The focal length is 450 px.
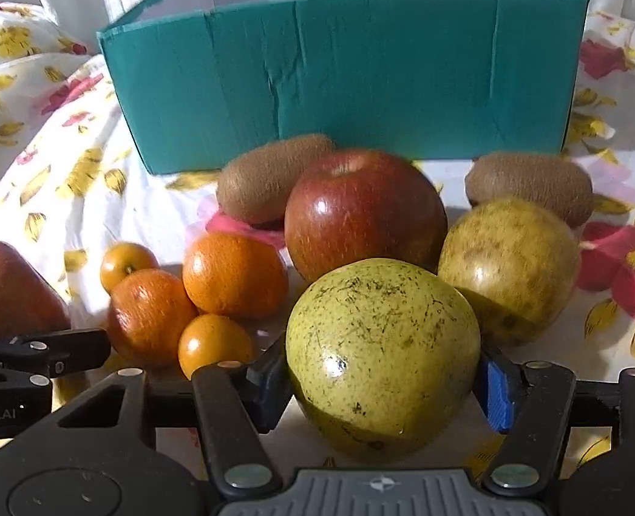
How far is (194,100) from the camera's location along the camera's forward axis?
24.8 centimetres

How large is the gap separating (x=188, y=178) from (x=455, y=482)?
271mm

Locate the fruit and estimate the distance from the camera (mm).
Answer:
(366, 215), 169 mm

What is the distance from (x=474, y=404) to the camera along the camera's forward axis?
6.33 inches

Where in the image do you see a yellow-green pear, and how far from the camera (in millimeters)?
(382,354), 102 millimeters

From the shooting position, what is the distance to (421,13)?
0.194 metres

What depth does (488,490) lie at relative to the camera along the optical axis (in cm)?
5.3

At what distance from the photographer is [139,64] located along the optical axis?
0.233 m

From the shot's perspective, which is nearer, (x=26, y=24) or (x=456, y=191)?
(x=456, y=191)

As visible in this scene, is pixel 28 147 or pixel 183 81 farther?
pixel 28 147

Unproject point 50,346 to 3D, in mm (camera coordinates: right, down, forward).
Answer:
(-97, 32, 140)

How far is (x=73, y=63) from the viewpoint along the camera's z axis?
0.495 metres

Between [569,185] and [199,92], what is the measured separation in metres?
0.206

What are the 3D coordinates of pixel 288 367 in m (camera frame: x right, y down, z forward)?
(-0.008, 0.029, 0.118)

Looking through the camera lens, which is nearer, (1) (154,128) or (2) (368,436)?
(2) (368,436)

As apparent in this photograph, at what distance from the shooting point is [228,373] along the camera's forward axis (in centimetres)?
10.3

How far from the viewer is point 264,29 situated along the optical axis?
0.210 meters

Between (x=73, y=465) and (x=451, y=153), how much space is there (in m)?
0.250

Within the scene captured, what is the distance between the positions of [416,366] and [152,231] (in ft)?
0.670
